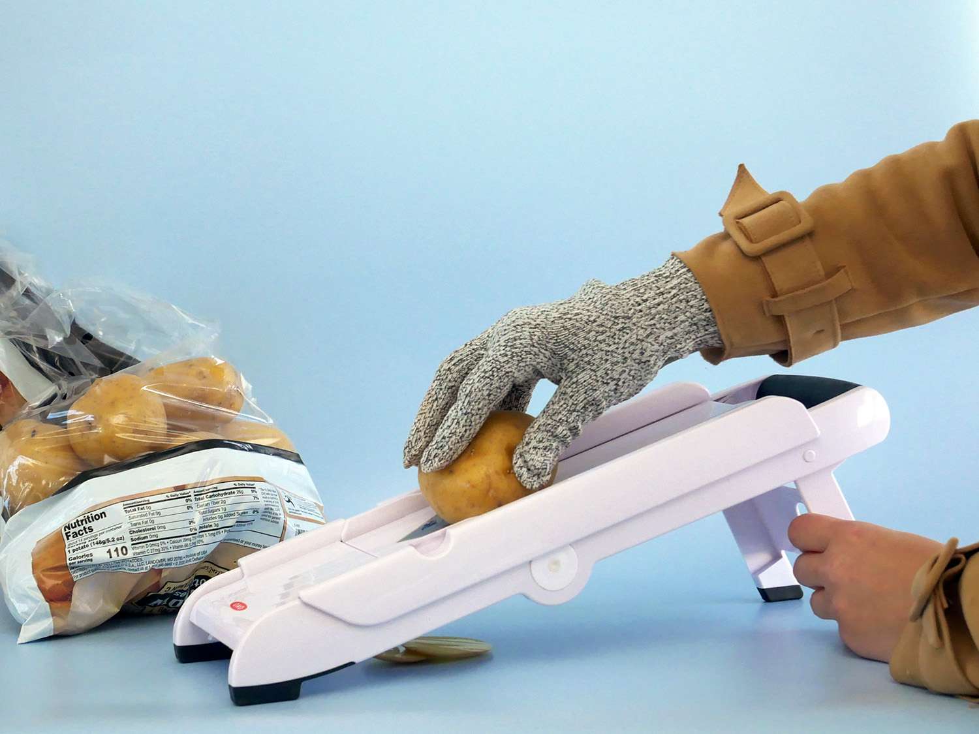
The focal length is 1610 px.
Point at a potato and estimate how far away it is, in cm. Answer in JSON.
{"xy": [480, 471], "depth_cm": 84.5}
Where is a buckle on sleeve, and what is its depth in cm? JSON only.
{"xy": [767, 223], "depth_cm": 82.2}
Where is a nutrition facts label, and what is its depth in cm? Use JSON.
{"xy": [185, 524], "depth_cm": 97.4}
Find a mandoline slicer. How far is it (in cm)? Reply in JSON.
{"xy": [540, 532], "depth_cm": 80.0}
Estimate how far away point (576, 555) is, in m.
0.809
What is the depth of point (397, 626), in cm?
79.3
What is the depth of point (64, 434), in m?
0.999
